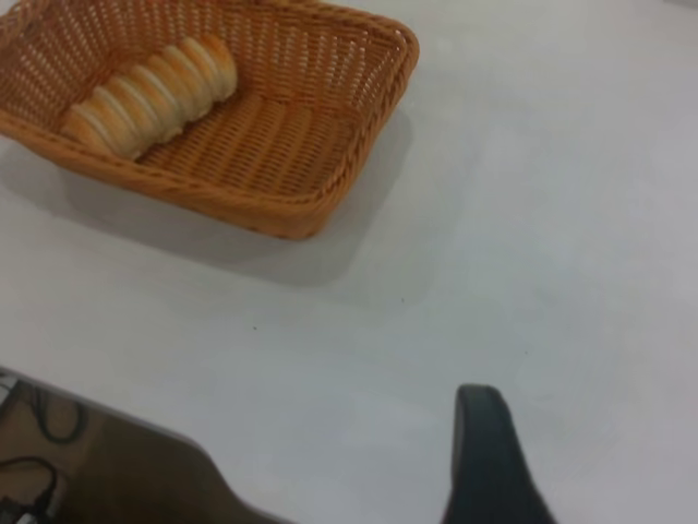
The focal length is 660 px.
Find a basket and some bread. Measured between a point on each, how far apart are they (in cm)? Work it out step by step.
Basket: at (277, 153), depth ≈ 53.0 cm
Bread: at (142, 108), depth ≈ 49.7 cm
Difference in the image plane ≈ 10.1 cm
Depth difference = 53.0 - 49.7 = 3.3 cm
Straight-line distance = sqrt(difference in the image plane^2 + depth difference^2) = sqrt(10.1^2 + 3.3^2) = 10.6 cm
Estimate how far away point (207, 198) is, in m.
0.412
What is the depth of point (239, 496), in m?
0.405
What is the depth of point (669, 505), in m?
0.408
